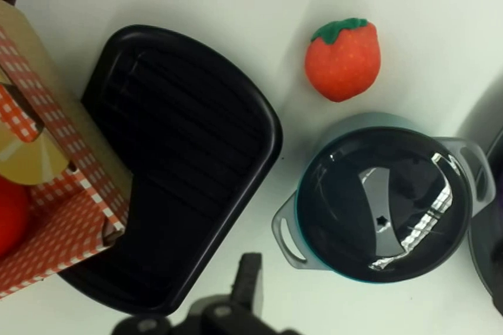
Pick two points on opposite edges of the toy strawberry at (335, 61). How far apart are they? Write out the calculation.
True size: about 5.3 cm
Opposite edges: (304, 67), (380, 53)
Size in the image = sqrt((380 - 304)^2 + (67 - 53)^2) = 77 px
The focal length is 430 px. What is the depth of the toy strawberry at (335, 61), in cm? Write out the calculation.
Distance from the camera = focal length * true size / size in the image = 430 * 5.3 / 77 = 29.6 cm
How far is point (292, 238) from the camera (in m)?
0.308
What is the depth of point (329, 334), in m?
0.435
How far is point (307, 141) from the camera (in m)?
0.362
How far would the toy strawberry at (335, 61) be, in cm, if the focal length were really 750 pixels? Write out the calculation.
Distance from the camera = focal length * true size / size in the image = 750 * 5.3 / 77 = 51.6 cm
